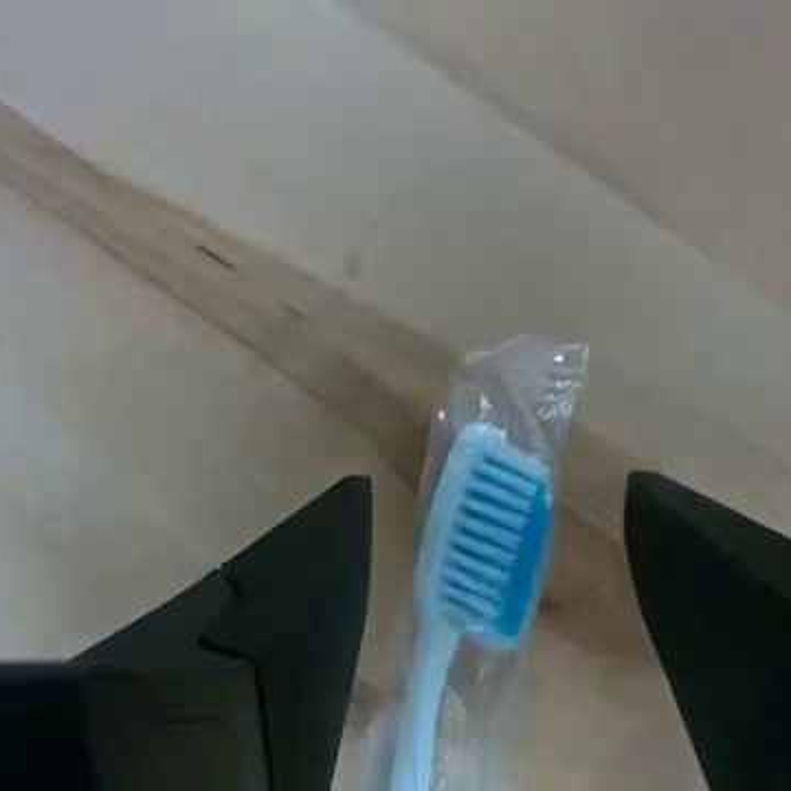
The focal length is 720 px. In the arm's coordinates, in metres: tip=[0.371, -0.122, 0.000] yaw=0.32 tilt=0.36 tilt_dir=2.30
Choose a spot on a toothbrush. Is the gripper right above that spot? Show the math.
Toothbrush: pixel (480, 567)
Where the gripper would land: (514, 510)
Gap right in the picture ~ -0.005 m
Gap up in the picture ~ -0.009 m
Picture right, in the arm's axes = (cos(yaw), sin(yaw)) = (cos(0.32), sin(0.32)) = (0.949, 0.315)
Picture up, in the arm's axes = (-sin(yaw), cos(yaw)) = (-0.315, 0.949)
Move = gap right * picture right + gap up * picture up = -0.005 * (0.949, 0.315) + (-0.009) * (-0.315, 0.949) = (-0.002, -0.010) m
New position = tip + move = (0.371, -0.122) + (-0.002, -0.010) = (0.369, -0.132) m
Distance to move = sqrt((-0.002)**2 + (-0.010)**2) = 0.010 m
Lined up (within 0.02 m)? 0.010 < 0.02, so yes
